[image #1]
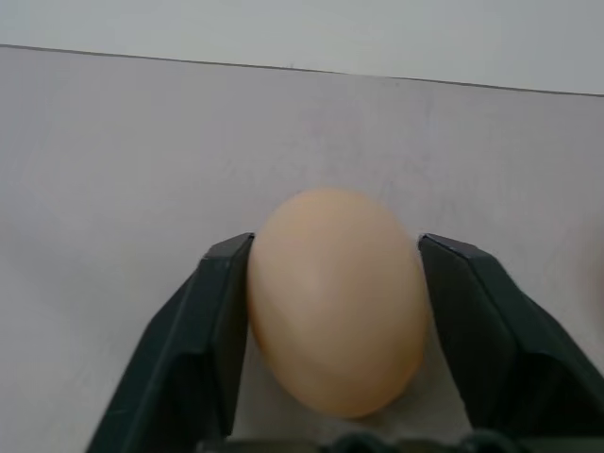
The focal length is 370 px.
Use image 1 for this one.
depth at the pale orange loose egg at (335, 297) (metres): 0.073
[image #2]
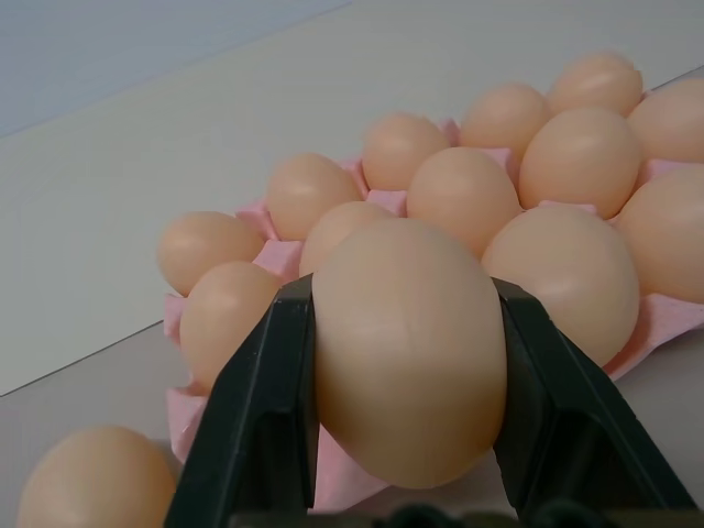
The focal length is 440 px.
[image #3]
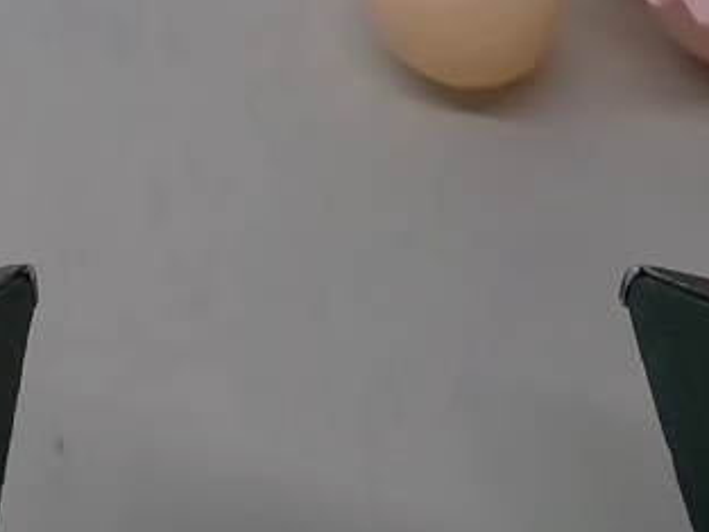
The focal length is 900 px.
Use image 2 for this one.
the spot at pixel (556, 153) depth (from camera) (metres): 0.156
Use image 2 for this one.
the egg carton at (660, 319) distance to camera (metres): 0.115
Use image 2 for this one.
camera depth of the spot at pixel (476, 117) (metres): 0.192
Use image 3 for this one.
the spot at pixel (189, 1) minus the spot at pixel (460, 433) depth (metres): 0.074
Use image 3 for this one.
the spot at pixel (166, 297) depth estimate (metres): 0.163
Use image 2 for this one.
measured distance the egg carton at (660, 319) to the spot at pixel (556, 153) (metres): 0.069
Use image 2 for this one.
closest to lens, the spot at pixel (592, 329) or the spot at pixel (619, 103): spot at pixel (592, 329)
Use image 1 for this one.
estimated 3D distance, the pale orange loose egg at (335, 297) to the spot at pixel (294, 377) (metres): 0.019
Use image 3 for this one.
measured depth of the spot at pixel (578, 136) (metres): 0.181
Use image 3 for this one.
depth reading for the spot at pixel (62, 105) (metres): 0.196
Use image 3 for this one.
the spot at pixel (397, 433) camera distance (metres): 0.143
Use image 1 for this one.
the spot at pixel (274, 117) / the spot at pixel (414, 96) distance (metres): 0.053
